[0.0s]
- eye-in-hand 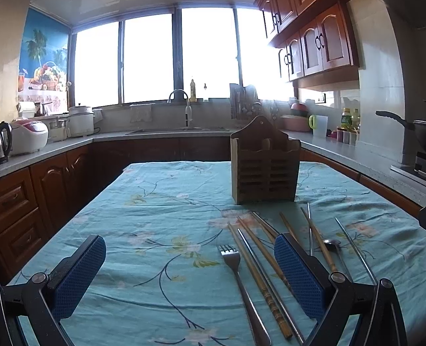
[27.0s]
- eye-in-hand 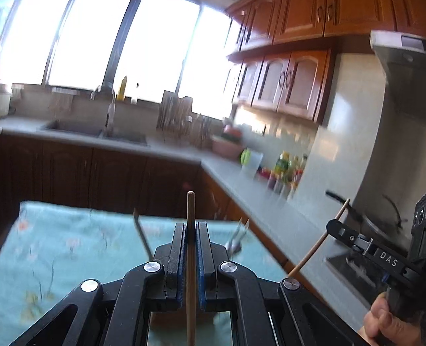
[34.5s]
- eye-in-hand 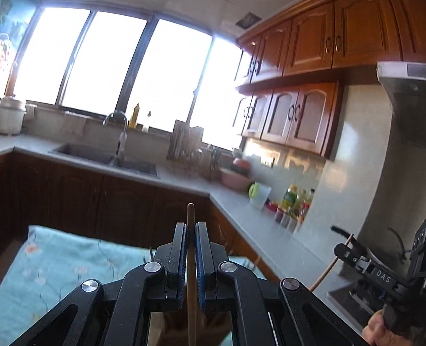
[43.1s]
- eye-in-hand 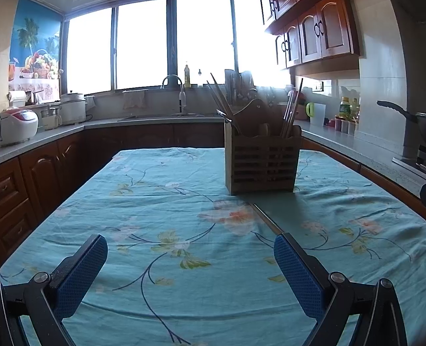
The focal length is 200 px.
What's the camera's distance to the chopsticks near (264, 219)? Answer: ~12.2 inches
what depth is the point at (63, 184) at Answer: ~42.0 inches
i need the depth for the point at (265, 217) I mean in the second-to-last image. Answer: ~48.7 inches
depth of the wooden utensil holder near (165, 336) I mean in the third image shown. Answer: ~9.4 inches
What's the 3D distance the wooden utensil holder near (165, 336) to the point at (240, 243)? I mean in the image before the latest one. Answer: ~28.7 inches
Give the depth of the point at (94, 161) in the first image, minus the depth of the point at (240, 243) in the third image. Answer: 20.0 inches
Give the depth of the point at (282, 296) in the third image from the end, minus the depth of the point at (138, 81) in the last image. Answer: -73.0 inches
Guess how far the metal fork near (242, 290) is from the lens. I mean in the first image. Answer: ~7.9 inches
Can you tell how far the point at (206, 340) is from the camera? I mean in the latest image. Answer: ~5.0 inches
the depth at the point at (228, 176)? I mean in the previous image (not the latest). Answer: ~70.0 inches
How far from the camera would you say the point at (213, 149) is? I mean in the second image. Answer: ~71.3 inches
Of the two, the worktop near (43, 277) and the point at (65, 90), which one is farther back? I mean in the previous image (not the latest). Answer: The point at (65, 90)
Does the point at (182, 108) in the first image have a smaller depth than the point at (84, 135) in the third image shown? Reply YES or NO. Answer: NO
